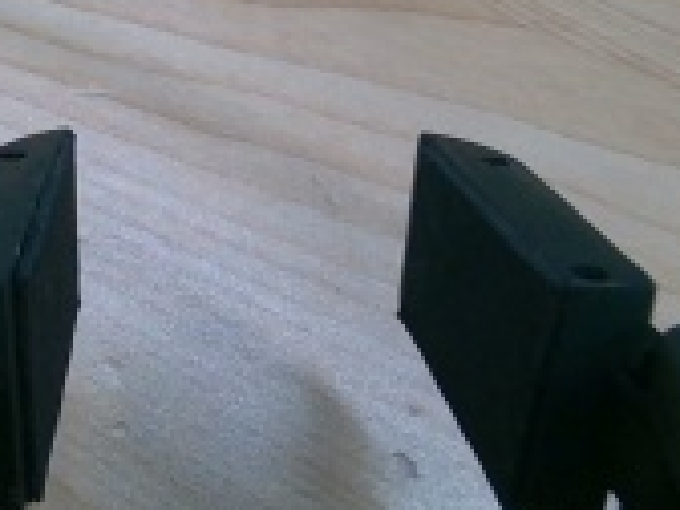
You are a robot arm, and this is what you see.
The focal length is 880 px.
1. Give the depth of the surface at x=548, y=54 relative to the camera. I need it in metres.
0.167 m
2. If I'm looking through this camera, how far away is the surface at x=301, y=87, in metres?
0.152 m
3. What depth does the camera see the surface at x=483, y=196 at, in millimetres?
91 mm
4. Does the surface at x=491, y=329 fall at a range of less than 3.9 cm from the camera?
No
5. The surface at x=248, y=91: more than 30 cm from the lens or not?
No
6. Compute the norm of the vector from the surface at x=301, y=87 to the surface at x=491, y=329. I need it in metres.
0.076 m
